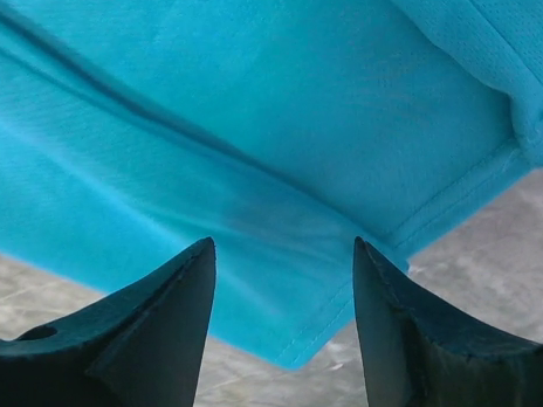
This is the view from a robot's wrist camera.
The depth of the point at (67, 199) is 6.6 inches.
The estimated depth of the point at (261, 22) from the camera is 5.0 inches.
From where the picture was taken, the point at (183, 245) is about 6.9 inches away.
